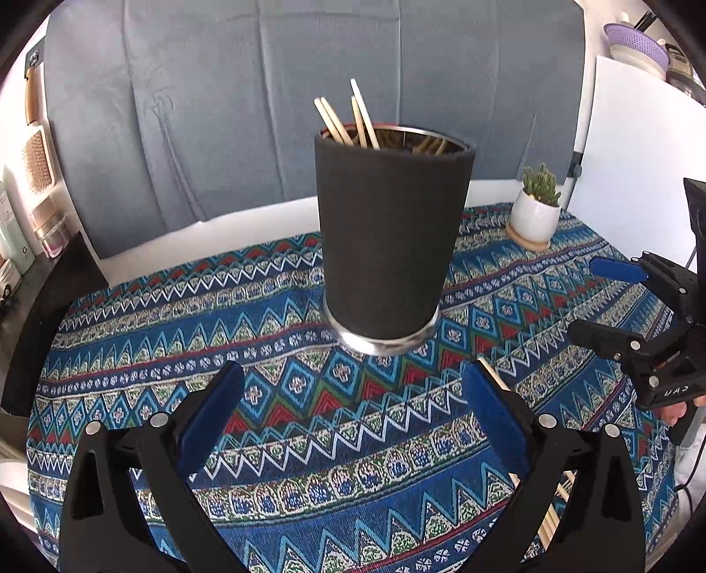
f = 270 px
the round black metal-rimmed utensil holder at column 391, row 207, width
Round it. Answer in a sentence.

The true width of the round black metal-rimmed utensil holder at column 391, row 207 is 9 centimeters.

How far away does the round black metal-rimmed utensil holder at column 391, row 207 sit from the point where this was shot? Round it. Answer in a sentence.

The camera is separated from the round black metal-rimmed utensil holder at column 391, row 207 by 14 centimeters.

Distance of the grey cloth at column 182, row 114 from the lens? Round it. Answer in a sentence.

Seen from the camera, the grey cloth at column 182, row 114 lies at a depth of 27 centimeters.

Between the round black metal-rimmed utensil holder at column 391, row 207 and the grey cloth at column 182, row 114, what's the distance? Round it. Answer in a sentence.

In the real scene, the round black metal-rimmed utensil holder at column 391, row 207 and the grey cloth at column 182, row 114 are separated by 35 centimeters, point to point.

